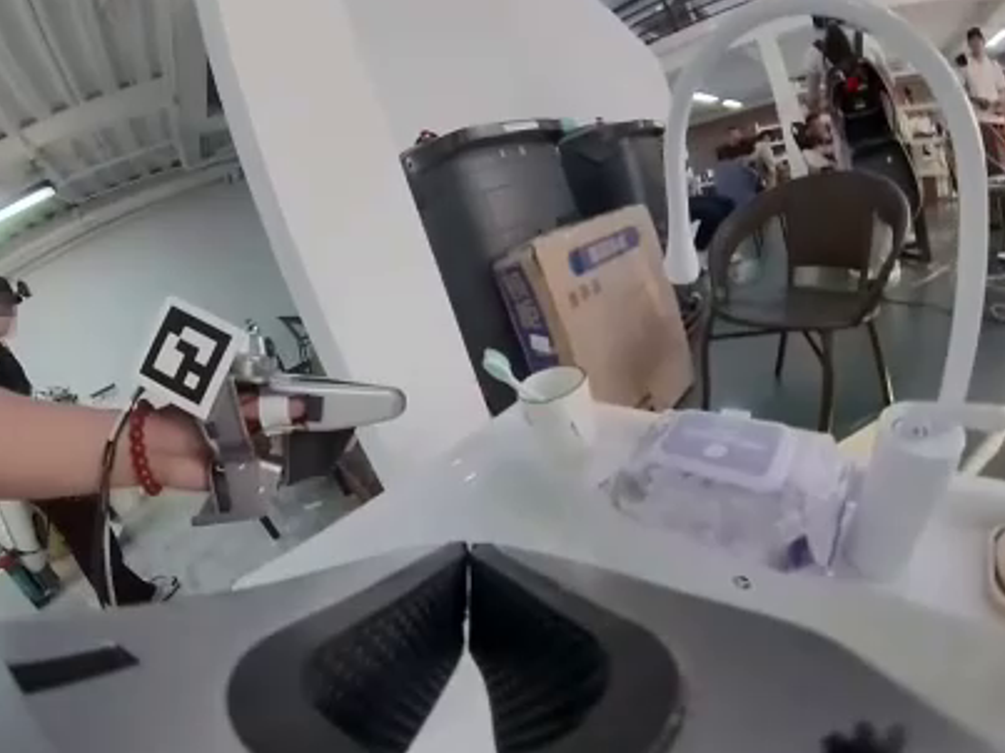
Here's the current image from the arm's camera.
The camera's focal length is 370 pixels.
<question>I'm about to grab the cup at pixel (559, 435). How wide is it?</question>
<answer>About 7.4 cm.</answer>
